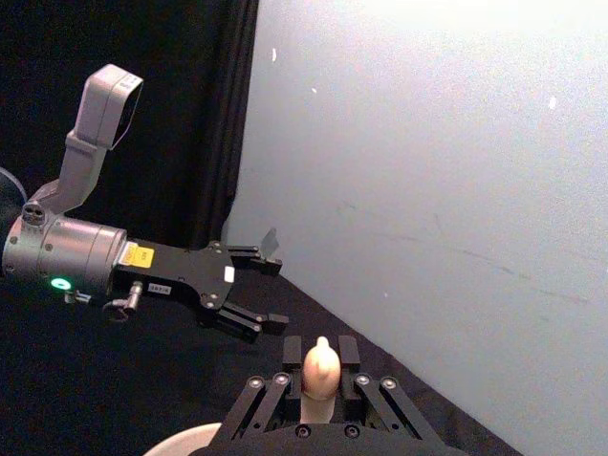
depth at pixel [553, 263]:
0.38m
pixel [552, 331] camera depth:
0.38m
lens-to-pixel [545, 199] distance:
0.39m
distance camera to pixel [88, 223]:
0.30m
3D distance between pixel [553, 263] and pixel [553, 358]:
0.10m
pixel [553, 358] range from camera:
0.38m
